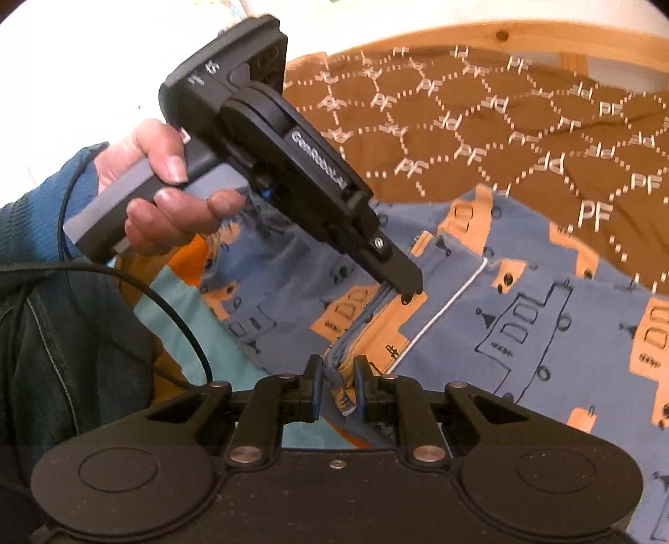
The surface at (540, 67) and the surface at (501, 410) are 47.9cm apart.
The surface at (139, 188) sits 13.2cm from the camera.
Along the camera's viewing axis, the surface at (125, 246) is 13.9cm out.
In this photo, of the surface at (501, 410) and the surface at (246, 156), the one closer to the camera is the surface at (501, 410).
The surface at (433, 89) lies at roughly 34.7cm from the camera.
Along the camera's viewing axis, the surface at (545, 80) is 28.9cm out.
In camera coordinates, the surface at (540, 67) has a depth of 29.3cm.
